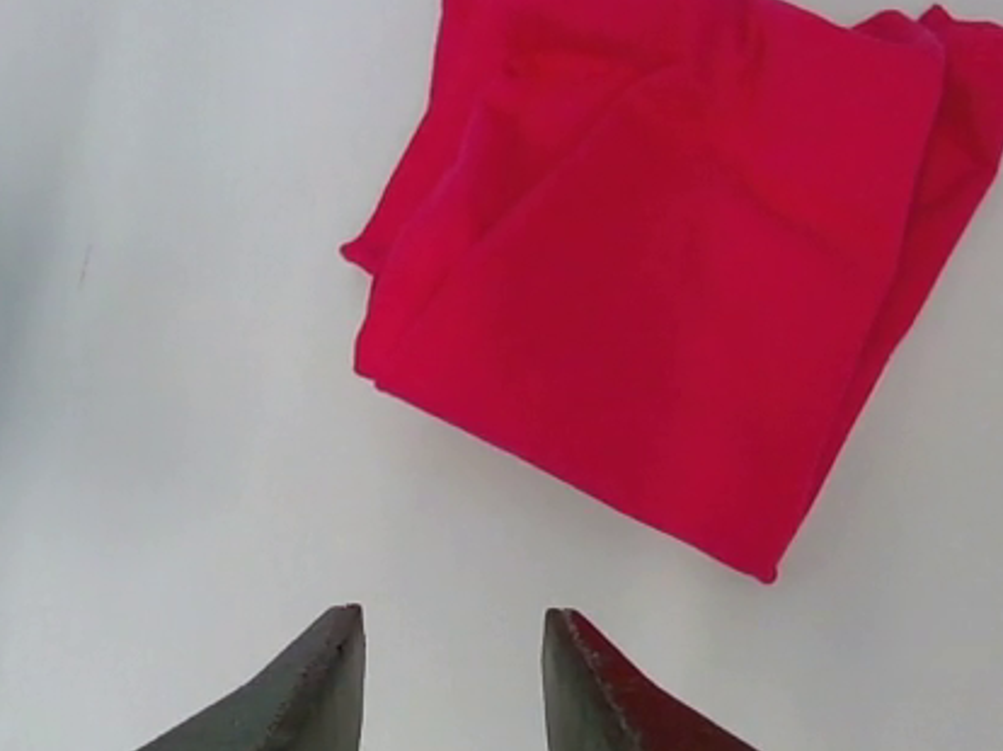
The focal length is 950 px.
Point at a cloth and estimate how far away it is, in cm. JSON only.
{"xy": [667, 224], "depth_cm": 37.2}
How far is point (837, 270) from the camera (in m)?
0.356
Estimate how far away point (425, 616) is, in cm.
43.5
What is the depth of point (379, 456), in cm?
45.1
